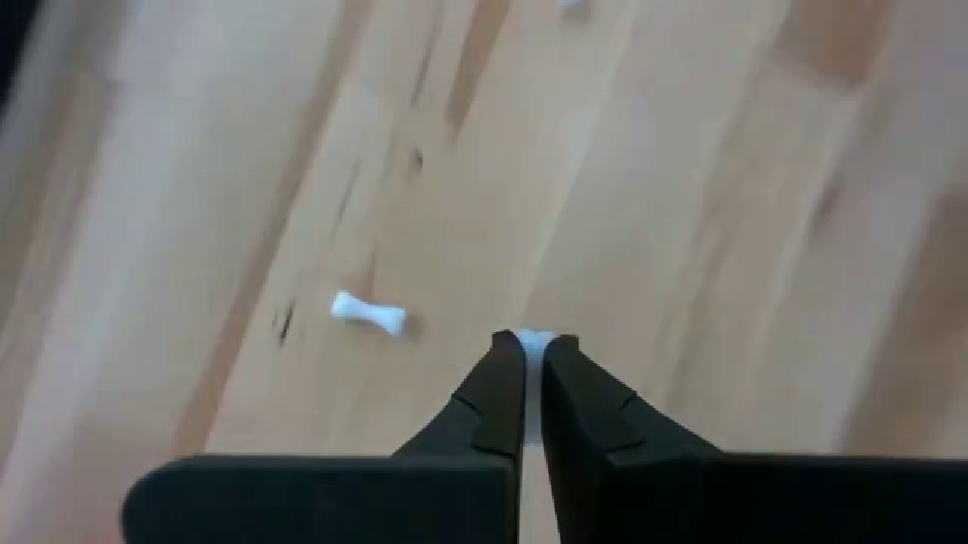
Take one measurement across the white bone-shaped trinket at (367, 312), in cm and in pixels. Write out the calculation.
Actual size ≈ 2.5 cm
Edge pixels: (332, 302), (404, 324)
Size in the image = √((404 - 332)² + (324 - 302)²) = 75 px
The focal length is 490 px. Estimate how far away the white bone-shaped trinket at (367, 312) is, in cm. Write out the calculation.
Distance from the camera = focal length · actual size / size in the image = 490 · 2.5 / 75 = 16.3 cm
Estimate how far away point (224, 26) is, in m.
0.157
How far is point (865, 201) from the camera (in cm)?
17.7
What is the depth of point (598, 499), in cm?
6.1
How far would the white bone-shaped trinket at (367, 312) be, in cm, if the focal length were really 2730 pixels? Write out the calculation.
Distance from the camera = focal length · actual size / size in the image = 2730 · 2.5 / 75 = 91.0 cm
